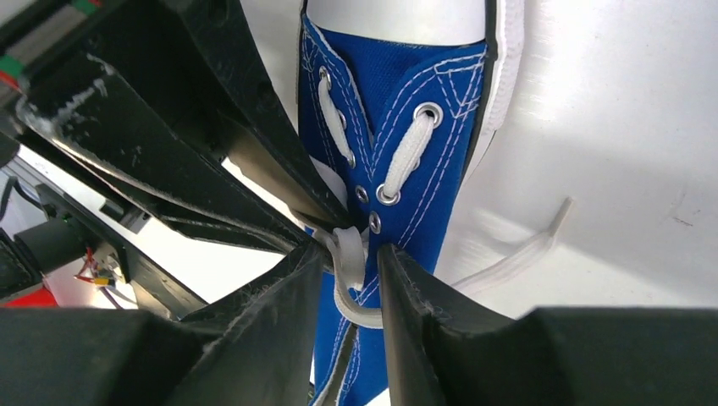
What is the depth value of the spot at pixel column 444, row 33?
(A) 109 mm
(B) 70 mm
(A) 109 mm
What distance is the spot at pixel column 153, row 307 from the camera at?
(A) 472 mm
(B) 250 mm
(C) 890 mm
(A) 472 mm
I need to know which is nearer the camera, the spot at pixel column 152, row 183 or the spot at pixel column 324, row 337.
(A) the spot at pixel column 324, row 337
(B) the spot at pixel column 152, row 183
(B) the spot at pixel column 152, row 183
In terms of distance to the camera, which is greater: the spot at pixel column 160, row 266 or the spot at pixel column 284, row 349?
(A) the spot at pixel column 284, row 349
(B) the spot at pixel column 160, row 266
(B) the spot at pixel column 160, row 266
